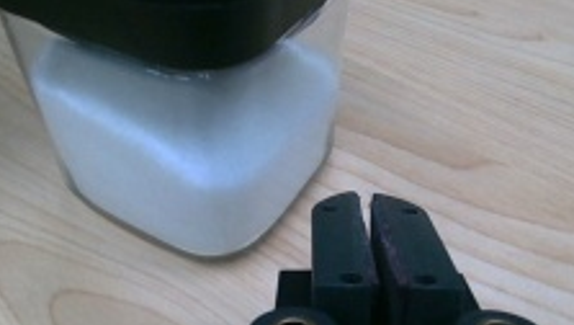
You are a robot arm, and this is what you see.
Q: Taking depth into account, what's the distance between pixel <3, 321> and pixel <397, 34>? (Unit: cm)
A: approx 19.5 cm
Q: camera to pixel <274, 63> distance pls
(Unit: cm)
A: It's roughly 13.9 cm from the lens.
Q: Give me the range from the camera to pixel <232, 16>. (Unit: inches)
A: It's roughly 4.6 in from the lens.
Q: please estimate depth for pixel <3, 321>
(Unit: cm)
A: About 14.8 cm.
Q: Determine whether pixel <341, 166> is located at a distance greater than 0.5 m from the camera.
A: No.
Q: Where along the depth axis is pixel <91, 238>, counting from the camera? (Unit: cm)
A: About 17.0 cm.
